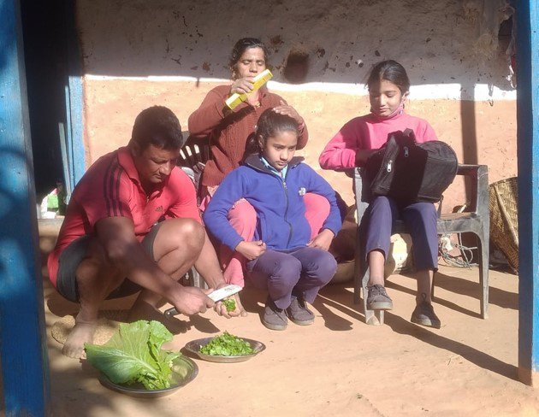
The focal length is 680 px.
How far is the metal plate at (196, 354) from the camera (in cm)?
326.1
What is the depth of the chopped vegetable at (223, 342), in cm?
322.5
